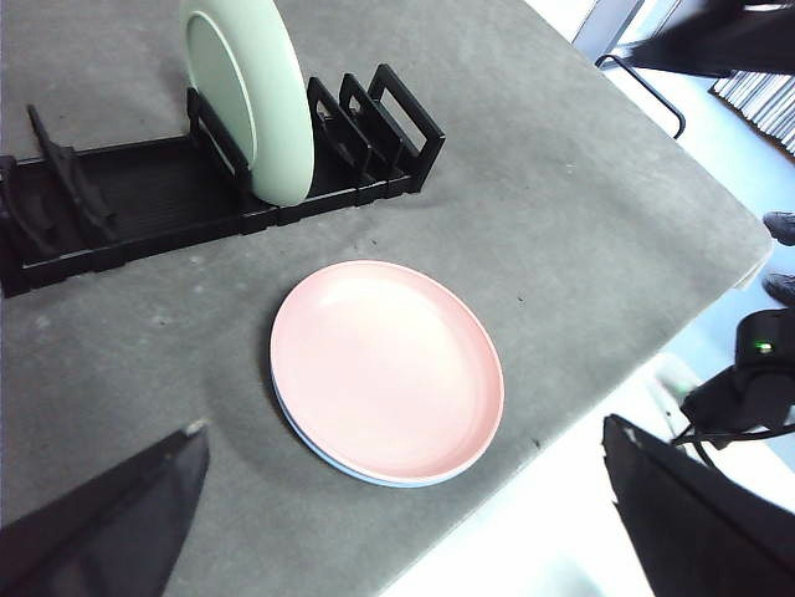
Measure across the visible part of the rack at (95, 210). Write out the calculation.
Actual size: about 13.1 cm
Edges: (191, 89), (229, 236)
Size in pixels = sqrt((229 - 191)^2 + (236 - 89)^2) = 152 px
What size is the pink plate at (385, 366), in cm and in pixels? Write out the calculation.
Actual size: about 20.0 cm
Edges: (299, 284), (475, 460)
Size in pixels = sqrt((475 - 299)^2 + (460 - 284)^2) = 249 px
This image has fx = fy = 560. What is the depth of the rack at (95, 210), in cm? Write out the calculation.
Depth = focal length * actual size / size in pixels = 560 * 13.1 / 152 = 48.3 cm
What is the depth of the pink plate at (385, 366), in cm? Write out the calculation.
Depth = focal length * actual size / size in pixels = 560 * 20.0 / 249 = 45.0 cm
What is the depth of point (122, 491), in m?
0.092
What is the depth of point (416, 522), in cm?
42.3
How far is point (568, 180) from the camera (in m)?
0.757
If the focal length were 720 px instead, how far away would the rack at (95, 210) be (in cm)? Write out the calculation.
Depth = focal length * actual size / size in pixels = 720 * 13.1 / 152 = 62.1 cm
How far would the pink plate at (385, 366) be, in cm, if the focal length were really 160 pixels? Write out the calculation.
Depth = focal length * actual size / size in pixels = 160 * 20.0 / 249 = 12.9 cm
